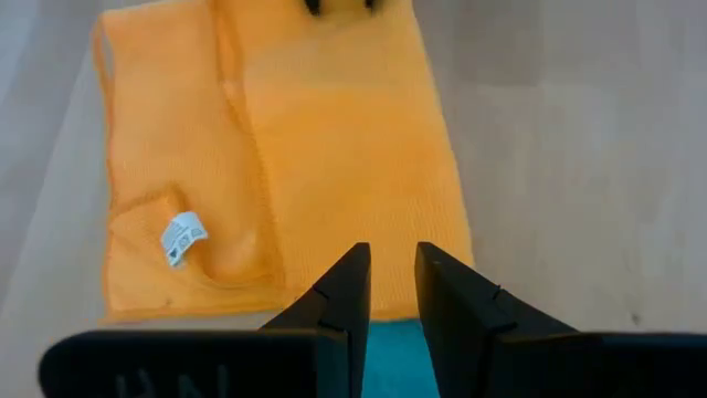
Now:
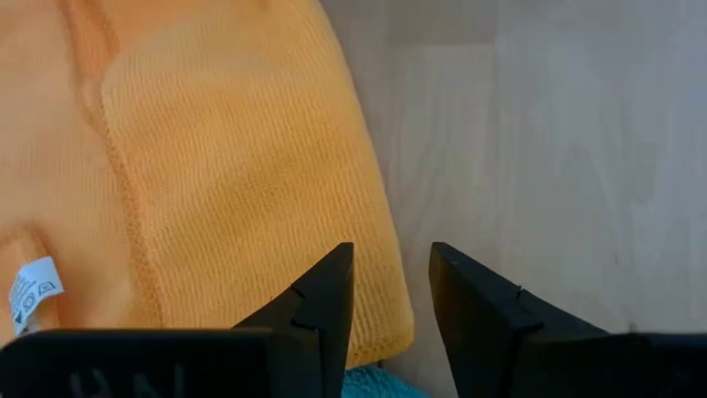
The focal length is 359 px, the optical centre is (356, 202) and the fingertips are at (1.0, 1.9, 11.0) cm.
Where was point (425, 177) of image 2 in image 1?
[478, 183]
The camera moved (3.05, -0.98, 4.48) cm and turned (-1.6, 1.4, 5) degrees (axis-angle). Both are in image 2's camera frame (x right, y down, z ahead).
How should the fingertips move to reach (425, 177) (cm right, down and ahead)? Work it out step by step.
In image 1: (478, 183)
Lens distortion: small
With the camera's turn undone = (478, 183) rotated by (1.6, -1.4, -5) degrees = (466, 163)
Parallax in x = 466 - 425 = 41 px
Pixels from centre = 466 - 356 = 110 px
Depth = (focal length · move right - pixels from centre · move ahead) / parallax = (359 · 3.05 - 110 · 4.48) / 41 = (1094.95 - 492.8) / 41 = 602.15 / 41 = 14.7 cm
Right of the camera = (x - centre x) · depth / focal length = (425 - 356) · 14.7 / 359 = 2.8 cm
Down from the camera = (y - centre y) · depth / focal length = (177 - 202) · 14.7 / 359 = -1.0 cm
Offset = (right, down, depth) - fingertips = (2.8, -1.0, 14.7) - (1.0, 1.9, 11.0) = (1.8, -2.9, 3.7) cm
Is that point where the fingertips would close? no
